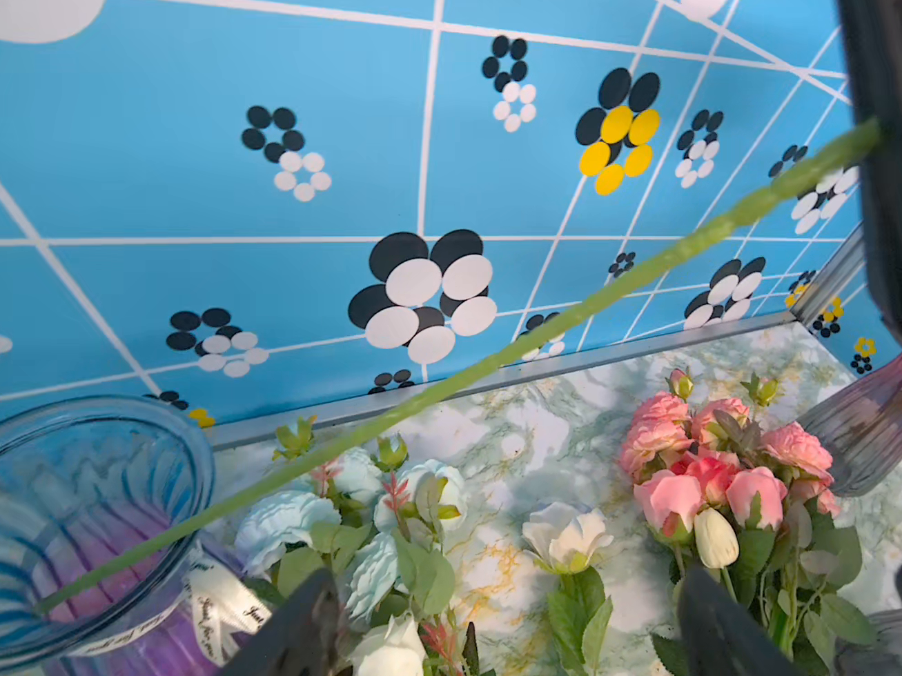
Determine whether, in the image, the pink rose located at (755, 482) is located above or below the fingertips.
above

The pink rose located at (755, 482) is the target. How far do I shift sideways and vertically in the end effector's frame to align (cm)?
right 24.5cm / down 23.4cm

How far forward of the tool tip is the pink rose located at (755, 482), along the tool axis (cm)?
27.1cm

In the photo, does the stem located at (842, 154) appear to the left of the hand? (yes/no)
no

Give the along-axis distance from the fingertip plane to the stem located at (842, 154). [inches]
1.4in

